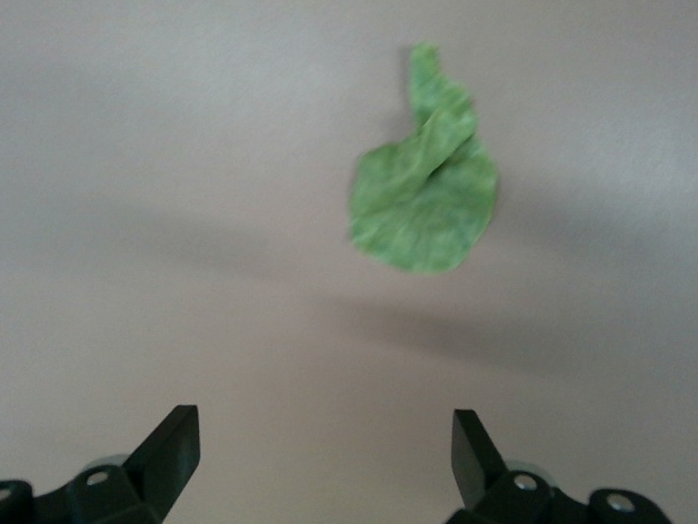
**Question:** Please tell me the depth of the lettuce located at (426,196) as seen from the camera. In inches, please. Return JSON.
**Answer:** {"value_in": 11.7}

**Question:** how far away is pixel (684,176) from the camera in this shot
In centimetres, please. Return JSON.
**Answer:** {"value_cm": 27.9}

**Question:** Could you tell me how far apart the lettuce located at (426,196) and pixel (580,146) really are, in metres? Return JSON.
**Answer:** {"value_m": 0.105}

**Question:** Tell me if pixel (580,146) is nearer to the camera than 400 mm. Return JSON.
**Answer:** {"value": true}

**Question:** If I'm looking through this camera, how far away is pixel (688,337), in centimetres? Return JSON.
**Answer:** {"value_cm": 30.8}

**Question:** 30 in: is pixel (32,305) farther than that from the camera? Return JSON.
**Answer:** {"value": false}

